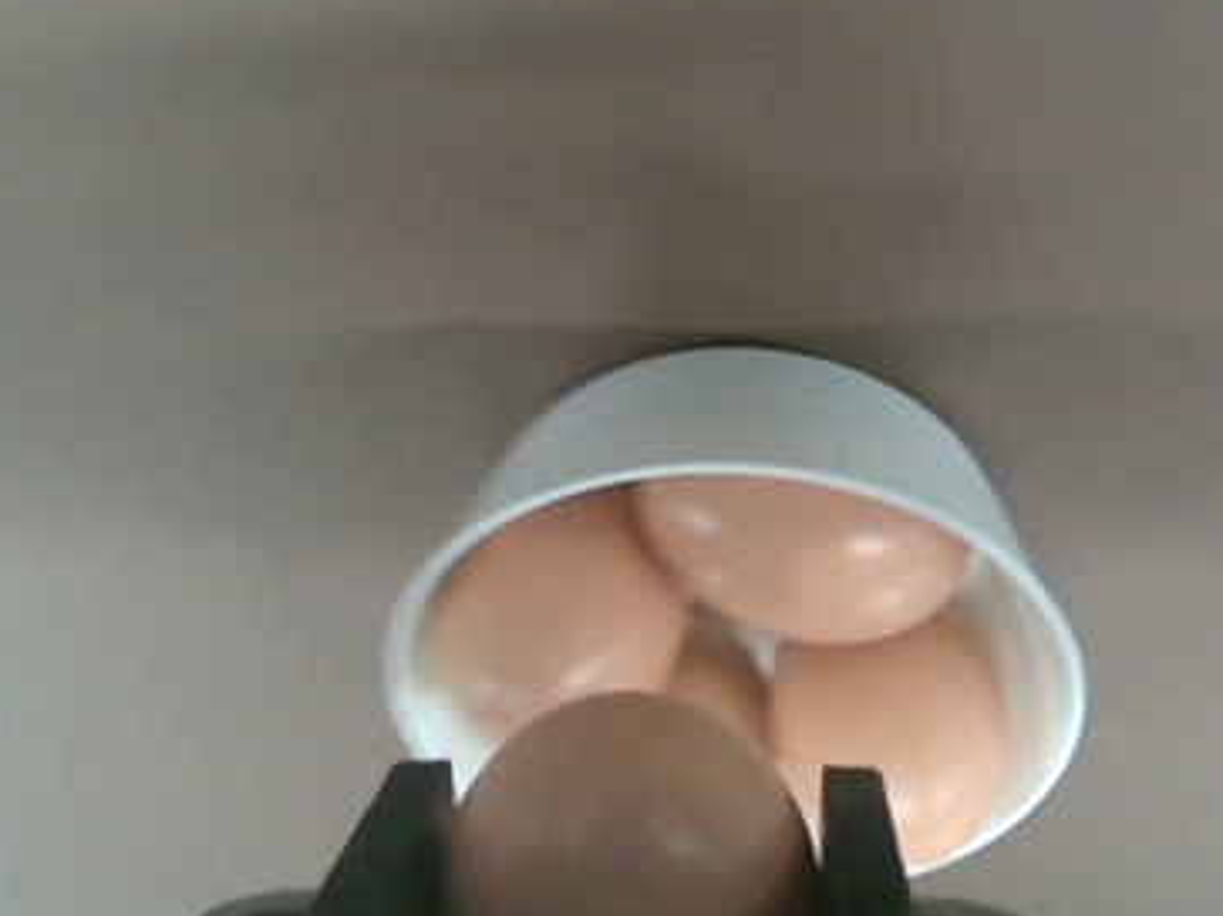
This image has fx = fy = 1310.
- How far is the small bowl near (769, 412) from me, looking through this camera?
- 8.1in, roughly.
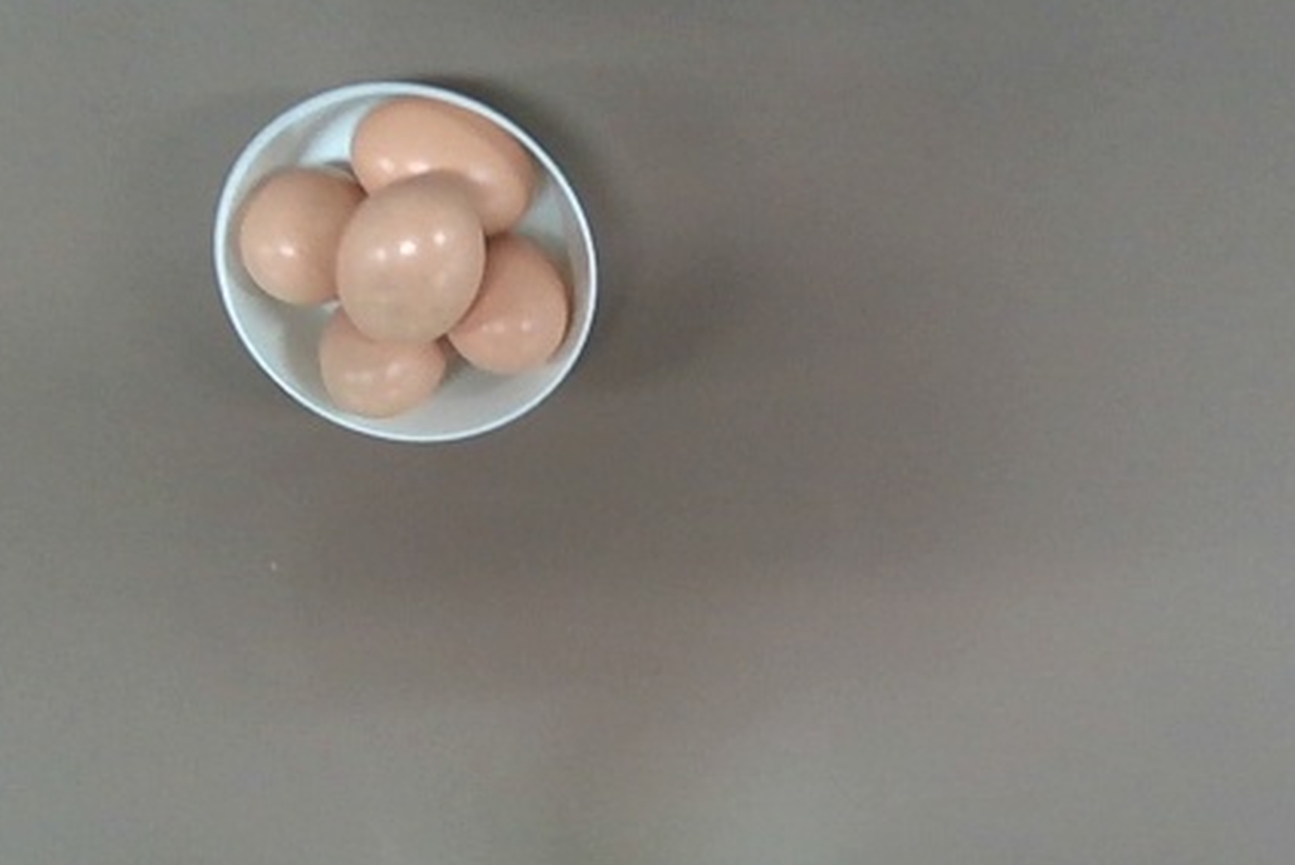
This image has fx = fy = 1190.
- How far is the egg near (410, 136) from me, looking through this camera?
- 13.8in, roughly.
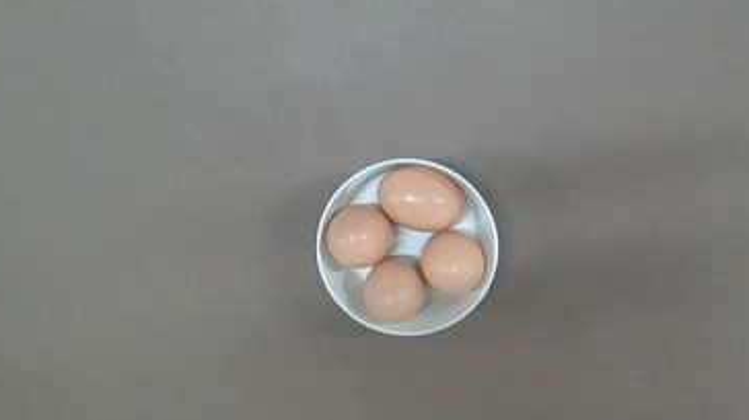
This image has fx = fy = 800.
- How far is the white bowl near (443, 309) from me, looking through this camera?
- 21.3in, roughly.
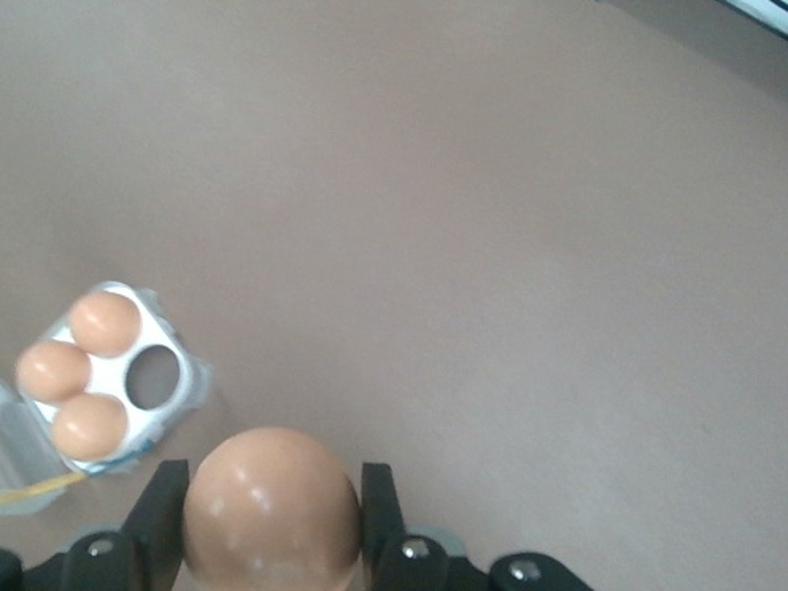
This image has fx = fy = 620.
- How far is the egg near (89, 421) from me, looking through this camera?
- 14.2in, roughly.
